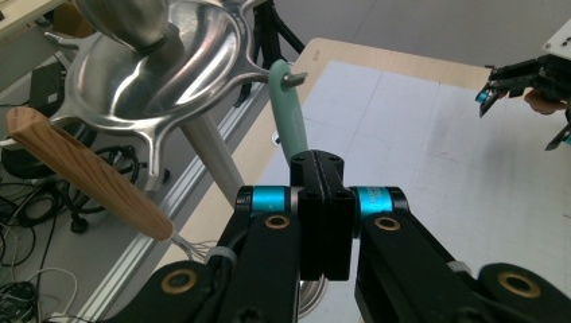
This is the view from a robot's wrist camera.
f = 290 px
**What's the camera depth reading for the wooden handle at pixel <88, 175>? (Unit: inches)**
~5.2 in

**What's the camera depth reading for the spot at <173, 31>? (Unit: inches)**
~4.9 in

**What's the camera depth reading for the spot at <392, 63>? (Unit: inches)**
~27.7 in

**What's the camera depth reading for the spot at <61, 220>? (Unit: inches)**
~50.3 in

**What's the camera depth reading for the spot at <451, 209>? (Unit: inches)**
~18.6 in

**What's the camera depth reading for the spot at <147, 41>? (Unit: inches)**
~4.5 in

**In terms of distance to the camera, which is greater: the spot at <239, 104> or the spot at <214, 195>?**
the spot at <239, 104>

